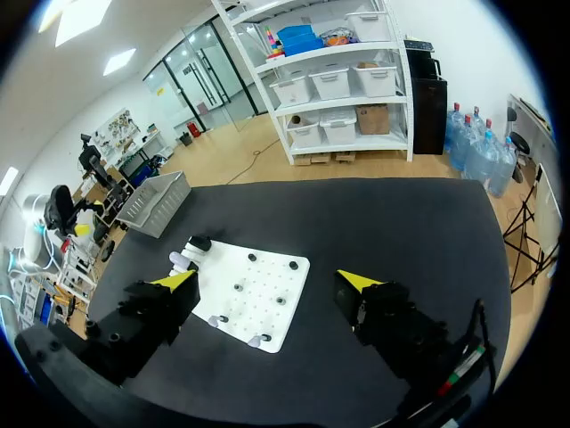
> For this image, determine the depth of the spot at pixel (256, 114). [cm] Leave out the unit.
348
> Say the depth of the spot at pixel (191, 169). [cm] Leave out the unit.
281
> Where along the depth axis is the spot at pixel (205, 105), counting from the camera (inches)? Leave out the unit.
143
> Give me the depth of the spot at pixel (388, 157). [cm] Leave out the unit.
142
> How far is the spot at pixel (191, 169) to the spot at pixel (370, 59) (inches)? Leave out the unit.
112
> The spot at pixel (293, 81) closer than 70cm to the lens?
no
